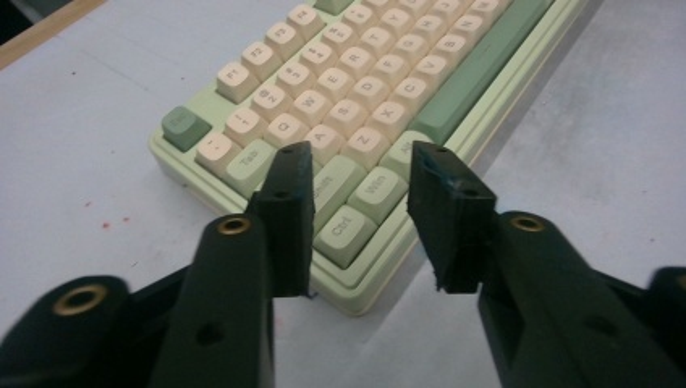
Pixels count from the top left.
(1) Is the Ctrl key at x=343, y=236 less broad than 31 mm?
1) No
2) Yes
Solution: 2) Yes
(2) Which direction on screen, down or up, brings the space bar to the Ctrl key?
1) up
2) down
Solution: 2) down
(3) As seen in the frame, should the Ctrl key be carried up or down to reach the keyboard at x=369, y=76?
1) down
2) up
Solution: 2) up
